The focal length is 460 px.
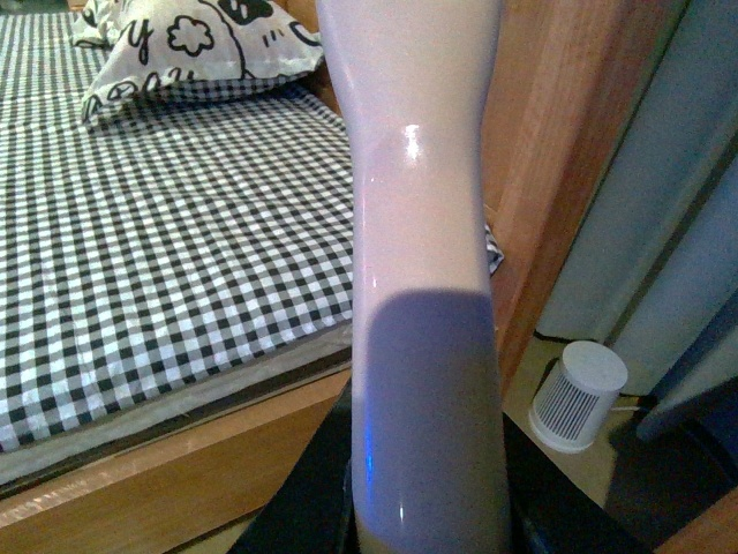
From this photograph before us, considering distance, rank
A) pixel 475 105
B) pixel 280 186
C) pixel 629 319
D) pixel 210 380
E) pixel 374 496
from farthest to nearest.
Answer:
pixel 629 319 > pixel 280 186 > pixel 210 380 > pixel 475 105 > pixel 374 496

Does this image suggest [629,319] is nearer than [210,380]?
No

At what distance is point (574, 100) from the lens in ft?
1.251

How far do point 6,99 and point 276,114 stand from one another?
1.512 feet

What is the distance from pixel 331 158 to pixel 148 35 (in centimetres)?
34.5

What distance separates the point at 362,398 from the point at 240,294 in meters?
0.404

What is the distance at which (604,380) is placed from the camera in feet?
2.642

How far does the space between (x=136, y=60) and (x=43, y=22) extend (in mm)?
736

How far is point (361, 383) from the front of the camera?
7.4cm

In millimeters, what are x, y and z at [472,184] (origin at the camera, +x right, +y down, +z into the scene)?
(19, -18, 84)

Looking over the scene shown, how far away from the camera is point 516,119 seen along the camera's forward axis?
0.449 m

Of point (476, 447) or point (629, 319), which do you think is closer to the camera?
point (476, 447)

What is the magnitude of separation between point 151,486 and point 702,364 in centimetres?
90.6

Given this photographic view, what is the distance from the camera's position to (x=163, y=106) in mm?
799

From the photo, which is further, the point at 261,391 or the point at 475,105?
the point at 261,391

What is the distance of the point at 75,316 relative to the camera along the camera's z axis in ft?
1.371

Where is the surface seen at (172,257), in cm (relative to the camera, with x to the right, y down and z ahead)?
(-21.1, -2.6, 48.9)

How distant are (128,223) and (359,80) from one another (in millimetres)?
521

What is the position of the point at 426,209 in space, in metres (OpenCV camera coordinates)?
(0.010, -0.012, 0.079)

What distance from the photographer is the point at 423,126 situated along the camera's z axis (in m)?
0.084

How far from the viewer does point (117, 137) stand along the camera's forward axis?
699mm

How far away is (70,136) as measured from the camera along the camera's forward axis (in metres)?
0.693

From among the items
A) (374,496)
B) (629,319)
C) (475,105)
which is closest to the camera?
(374,496)
